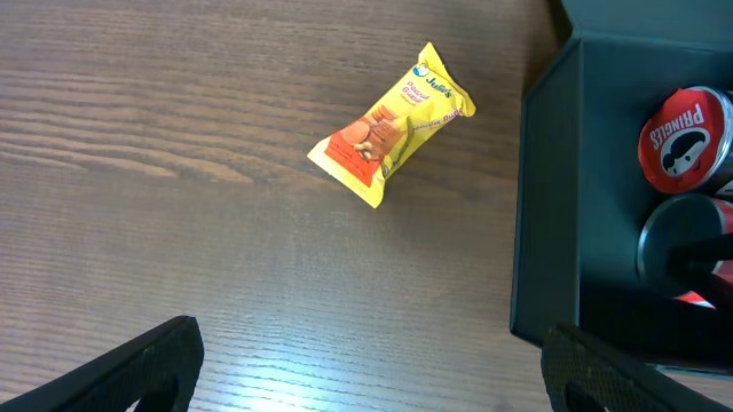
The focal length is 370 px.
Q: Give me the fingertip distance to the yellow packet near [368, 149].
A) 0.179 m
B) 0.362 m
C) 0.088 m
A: A
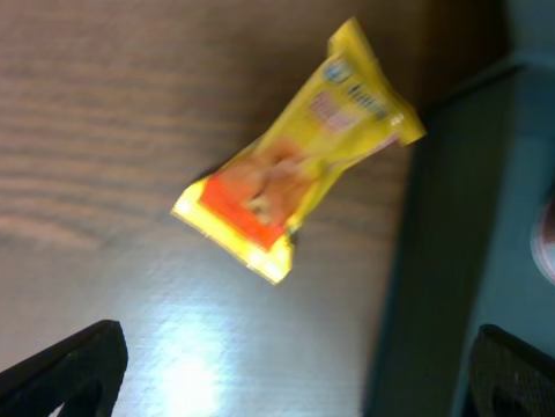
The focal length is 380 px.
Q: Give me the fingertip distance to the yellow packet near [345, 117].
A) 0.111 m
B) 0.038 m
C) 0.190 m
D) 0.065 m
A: A
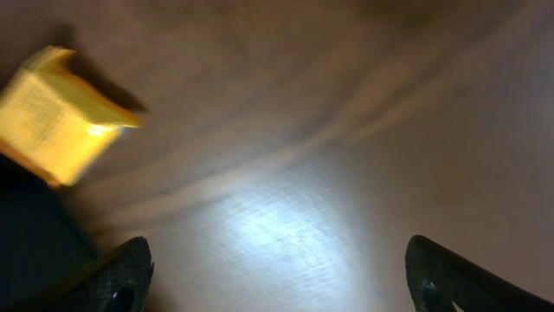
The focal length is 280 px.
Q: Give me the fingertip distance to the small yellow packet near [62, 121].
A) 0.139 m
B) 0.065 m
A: A
